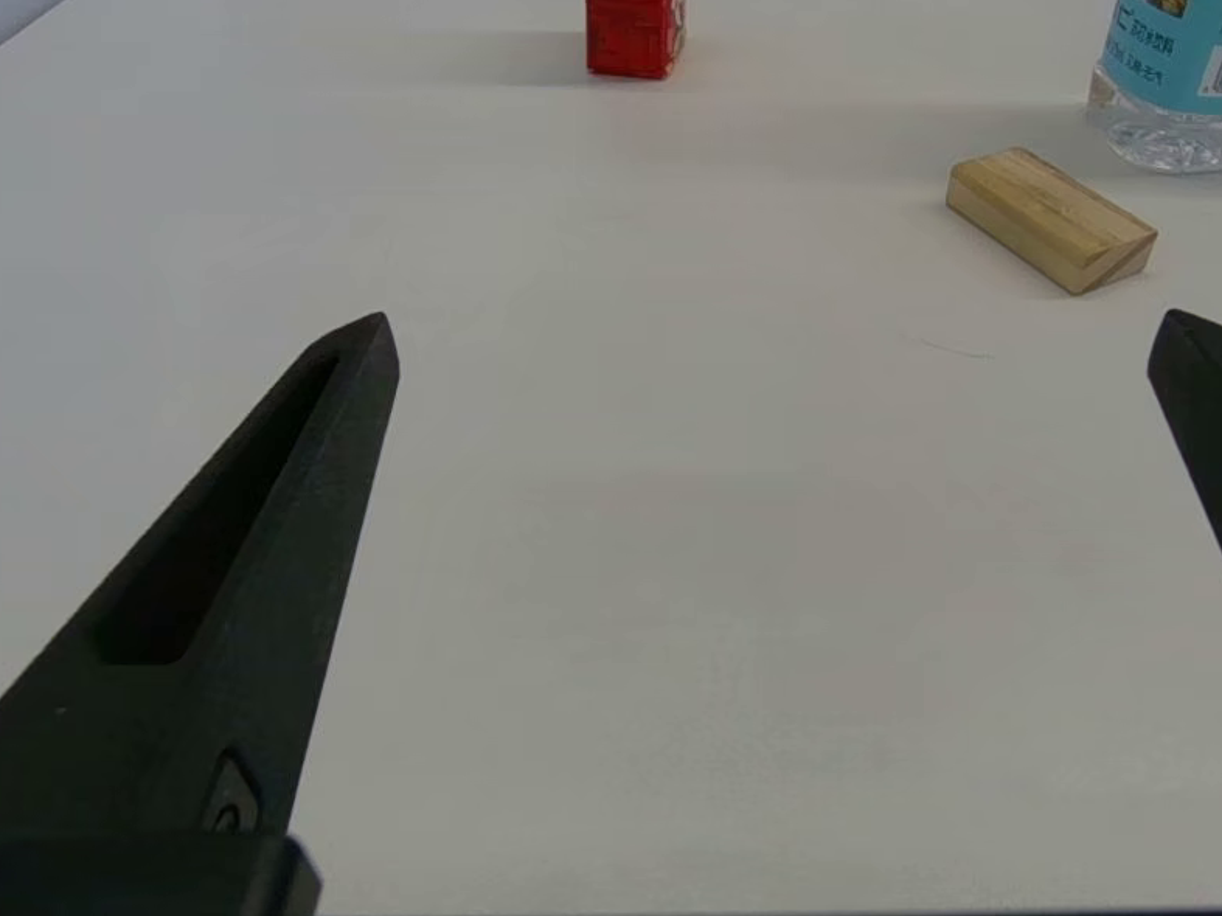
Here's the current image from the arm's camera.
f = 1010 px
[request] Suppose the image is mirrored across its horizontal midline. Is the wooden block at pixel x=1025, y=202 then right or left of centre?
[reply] Right.
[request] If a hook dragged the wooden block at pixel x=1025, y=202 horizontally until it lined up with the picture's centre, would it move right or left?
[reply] Left.
